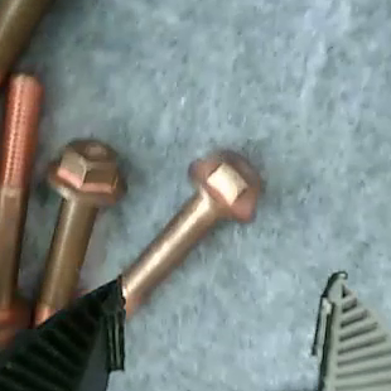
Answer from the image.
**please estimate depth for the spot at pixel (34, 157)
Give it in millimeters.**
around 150 millimeters

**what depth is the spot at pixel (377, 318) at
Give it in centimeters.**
around 11.2 centimeters

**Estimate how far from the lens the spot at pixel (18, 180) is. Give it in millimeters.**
around 148 millimeters

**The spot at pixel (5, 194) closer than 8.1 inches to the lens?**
yes

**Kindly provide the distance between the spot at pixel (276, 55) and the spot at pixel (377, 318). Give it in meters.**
around 0.066 meters

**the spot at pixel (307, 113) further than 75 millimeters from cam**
yes

